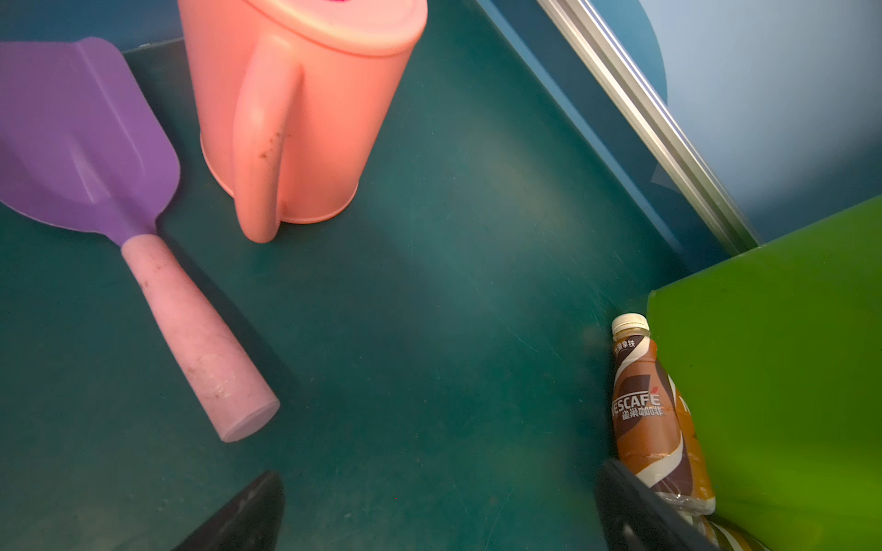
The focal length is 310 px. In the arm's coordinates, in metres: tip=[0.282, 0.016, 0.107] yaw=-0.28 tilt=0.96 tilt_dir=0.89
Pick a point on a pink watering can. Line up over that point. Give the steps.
Pink watering can: pixel (298, 65)
Going straight down, the gripper lands at: (345, 465)
Gap right in the image ≈ -0.059 m
Gap up in the image ≈ 0.128 m
Image right, in the arm's axes = (cos(yaw), sin(yaw)) = (cos(-0.28), sin(-0.28)) = (0.961, -0.276)
Image up, in the arm's axes = (-sin(yaw), cos(yaw)) = (0.276, 0.961)
Move = gap right * image right + gap up * image up = -0.059 * (0.961, -0.276) + 0.128 * (0.276, 0.961) = (-0.021, 0.139) m
Target = tip + move = (0.282, 0.016) + (-0.021, 0.139) = (0.261, 0.155) m
Length of the move = sqrt((-0.021)^2 + 0.139^2) = 0.141 m
Already lined up (within 0.02 m)? 0.141 >= 0.02, so no
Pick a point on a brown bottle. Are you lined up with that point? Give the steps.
Brown bottle: pixel (659, 450)
Going straight down, the gripper lands at: (345, 465)
Gap right in the image ≈ 0.222 m
Gap up in the image ≈ 0.003 m
Image right, in the arm's axes = (cos(yaw), sin(yaw)) = (cos(-0.28), sin(-0.28)) = (0.961, -0.276)
Image up, in the arm's axes = (-sin(yaw), cos(yaw)) = (0.276, 0.961)
Move = gap right * image right + gap up * image up = 0.222 * (0.961, -0.276) + 0.003 * (0.276, 0.961) = (0.214, -0.058) m
Target = tip + move = (0.282, 0.016) + (0.214, -0.058) = (0.496, -0.042) m
Length of the move = sqrt(0.214^2 + (-0.058)^2) = 0.222 m
Lined up (within 0.02 m)? 0.222 >= 0.02, so no
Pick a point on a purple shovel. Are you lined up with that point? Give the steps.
Purple shovel: pixel (90, 171)
Going straight down, the gripper lands at: (345, 465)
Gap right in the image ≈ -0.140 m
Gap up in the image ≈ 0.127 m
Image right, in the arm's axes = (cos(yaw), sin(yaw)) = (cos(-0.28), sin(-0.28)) = (0.961, -0.276)
Image up, in the arm's axes = (-sin(yaw), cos(yaw)) = (0.276, 0.961)
Move = gap right * image right + gap up * image up = -0.140 * (0.961, -0.276) + 0.127 * (0.276, 0.961) = (-0.099, 0.161) m
Target = tip + move = (0.282, 0.016) + (-0.099, 0.161) = (0.183, 0.177) m
Length of the move = sqrt((-0.099)^2 + 0.161^2) = 0.189 m
Lined up (within 0.02 m)? 0.189 >= 0.02, so no
